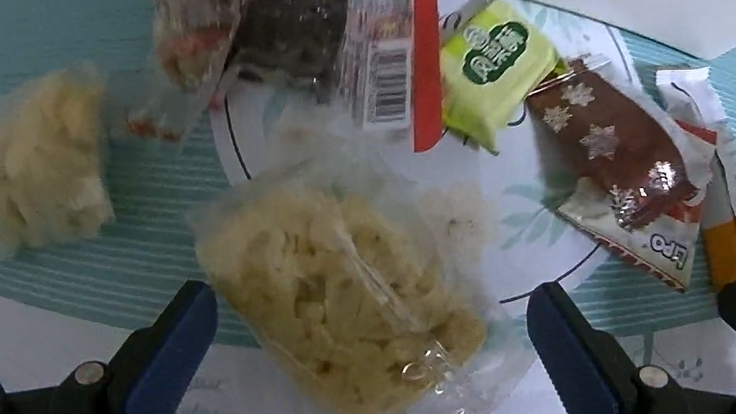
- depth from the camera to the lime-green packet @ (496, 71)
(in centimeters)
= 15.5
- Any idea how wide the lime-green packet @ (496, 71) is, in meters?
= 0.038
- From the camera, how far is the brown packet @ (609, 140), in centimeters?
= 14.2
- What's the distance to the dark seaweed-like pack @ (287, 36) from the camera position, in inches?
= 5.9
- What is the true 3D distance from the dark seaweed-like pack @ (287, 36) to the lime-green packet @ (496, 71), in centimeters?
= 8.0
